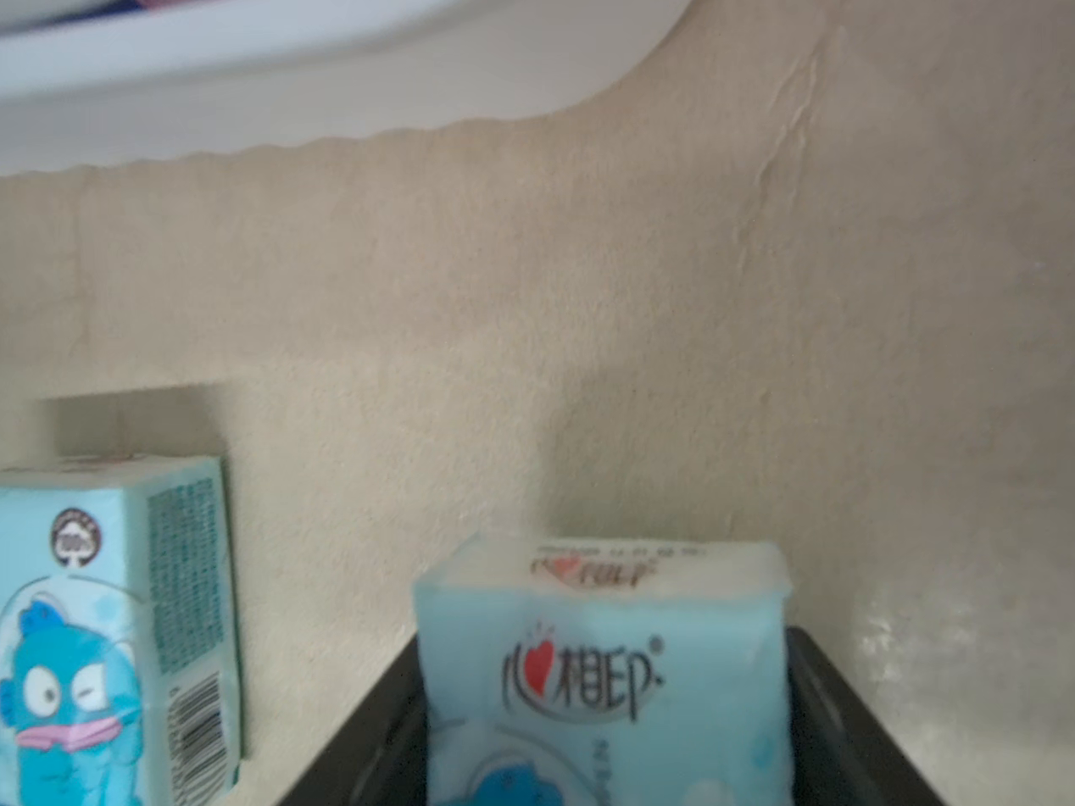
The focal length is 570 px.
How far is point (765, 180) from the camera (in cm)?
11.1
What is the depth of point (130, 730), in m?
0.12
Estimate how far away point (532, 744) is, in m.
0.07
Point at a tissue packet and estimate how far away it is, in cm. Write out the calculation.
Position in the image: (603, 708)
Endpoints: (425, 692), (788, 692)
Apparent span = 788 - 425 = 363 px
Physical span ≈ 4.9 cm
Distance from the camera = focal length · physical span / apparent span = 570 · 4.9 / 363 = 7.7 cm
